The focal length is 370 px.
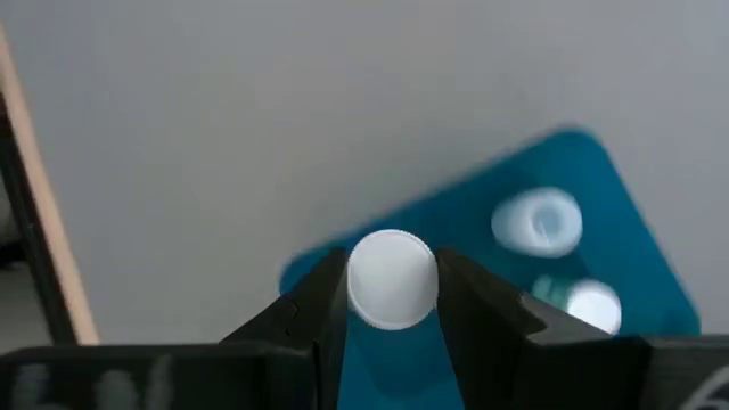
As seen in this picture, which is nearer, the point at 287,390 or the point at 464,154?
the point at 287,390

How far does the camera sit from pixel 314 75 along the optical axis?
27.4 centimetres

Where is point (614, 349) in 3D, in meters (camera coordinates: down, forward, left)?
(0.017, 0.042, -0.029)

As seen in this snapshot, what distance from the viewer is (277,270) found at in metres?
0.269

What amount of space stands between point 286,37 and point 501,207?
199 millimetres

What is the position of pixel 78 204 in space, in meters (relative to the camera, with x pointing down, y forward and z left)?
(0.001, 0.278, 0.215)

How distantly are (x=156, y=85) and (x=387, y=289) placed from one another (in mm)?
272

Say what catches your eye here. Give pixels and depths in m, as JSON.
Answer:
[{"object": "white cap", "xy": [390, 279], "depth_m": 0.097}]

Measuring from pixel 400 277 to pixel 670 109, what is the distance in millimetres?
267

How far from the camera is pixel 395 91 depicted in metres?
0.268

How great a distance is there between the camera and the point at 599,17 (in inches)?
10.15

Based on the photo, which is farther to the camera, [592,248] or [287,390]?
[592,248]

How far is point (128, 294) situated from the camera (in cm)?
27.1

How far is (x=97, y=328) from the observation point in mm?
274

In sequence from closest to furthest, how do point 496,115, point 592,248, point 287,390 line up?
point 287,390
point 592,248
point 496,115

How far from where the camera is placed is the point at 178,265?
0.888ft

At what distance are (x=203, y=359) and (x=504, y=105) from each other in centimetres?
26.7

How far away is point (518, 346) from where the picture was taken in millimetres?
62
